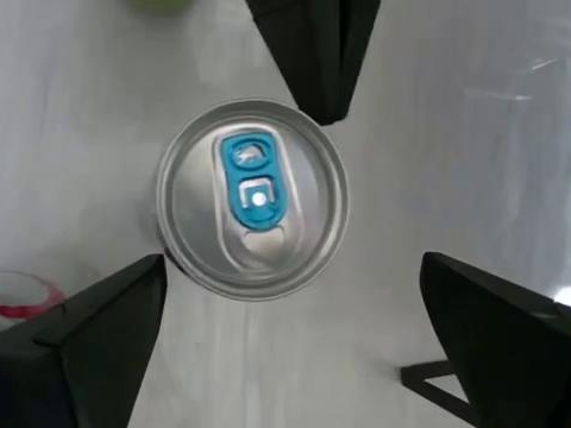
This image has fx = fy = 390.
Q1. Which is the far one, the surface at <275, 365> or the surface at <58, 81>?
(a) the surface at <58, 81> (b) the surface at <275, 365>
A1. b

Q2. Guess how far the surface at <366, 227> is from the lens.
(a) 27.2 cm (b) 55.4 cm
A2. a

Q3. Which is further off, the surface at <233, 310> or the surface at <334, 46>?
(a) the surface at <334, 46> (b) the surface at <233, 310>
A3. b

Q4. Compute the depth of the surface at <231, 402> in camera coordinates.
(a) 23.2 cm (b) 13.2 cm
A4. a

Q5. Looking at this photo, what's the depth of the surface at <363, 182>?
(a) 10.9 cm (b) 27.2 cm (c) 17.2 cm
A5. b

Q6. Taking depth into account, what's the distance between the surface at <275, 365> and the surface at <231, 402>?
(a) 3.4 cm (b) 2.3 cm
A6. a

